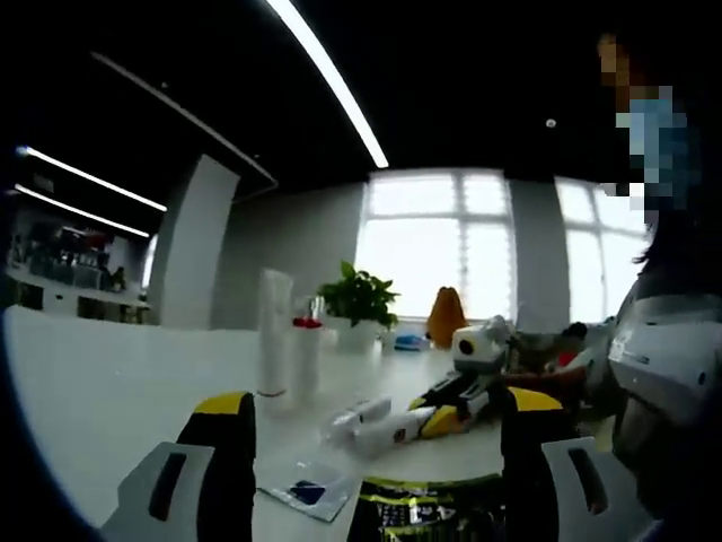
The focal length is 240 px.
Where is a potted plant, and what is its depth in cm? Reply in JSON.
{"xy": [357, 299], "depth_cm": 99.8}
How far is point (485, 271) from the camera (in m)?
2.277
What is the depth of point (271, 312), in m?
0.264
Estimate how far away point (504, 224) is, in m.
2.272
